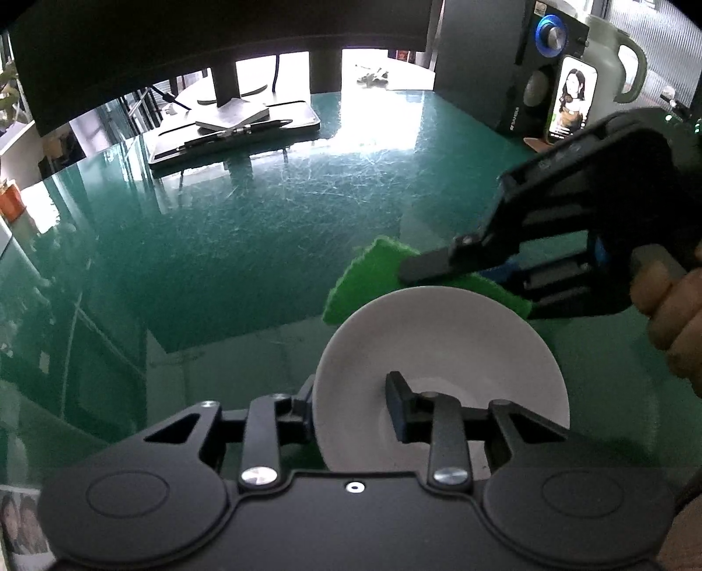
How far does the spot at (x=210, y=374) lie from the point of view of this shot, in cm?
19 cm.

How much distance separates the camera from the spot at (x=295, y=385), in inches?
7 in.

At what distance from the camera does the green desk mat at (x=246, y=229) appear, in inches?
10 in.

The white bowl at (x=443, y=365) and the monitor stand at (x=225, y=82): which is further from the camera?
The monitor stand.

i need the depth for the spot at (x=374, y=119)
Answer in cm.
41 cm.

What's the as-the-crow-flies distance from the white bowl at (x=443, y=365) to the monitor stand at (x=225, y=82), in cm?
48 cm.

